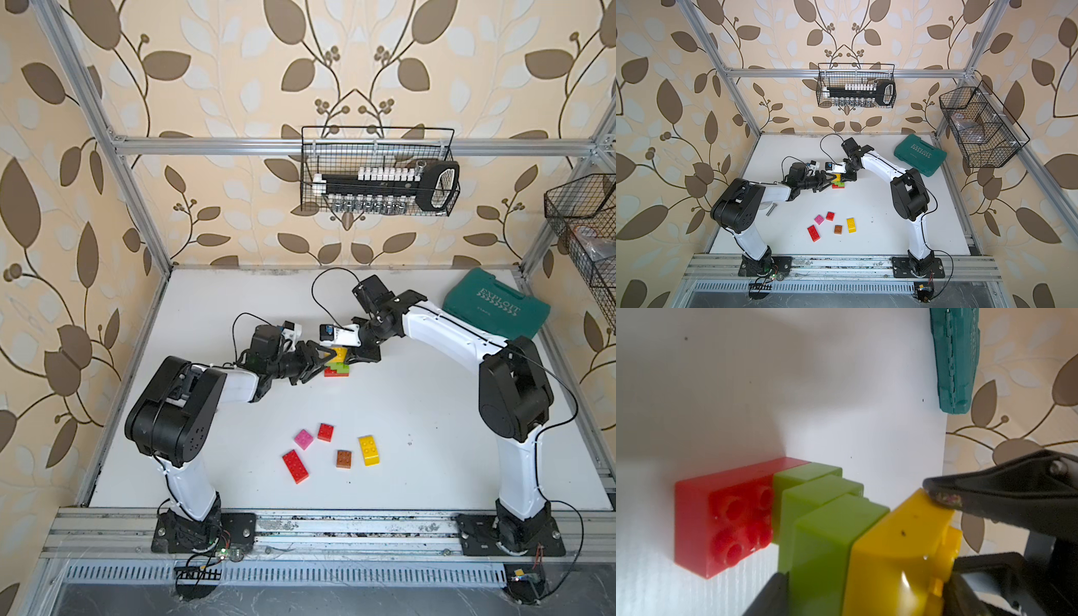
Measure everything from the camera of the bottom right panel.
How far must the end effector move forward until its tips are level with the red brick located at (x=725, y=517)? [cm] About 1.8 centimetres
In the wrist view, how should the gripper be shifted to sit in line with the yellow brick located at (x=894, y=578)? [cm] 0.7 centimetres right / 2.0 centimetres up
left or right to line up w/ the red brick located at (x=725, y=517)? Left
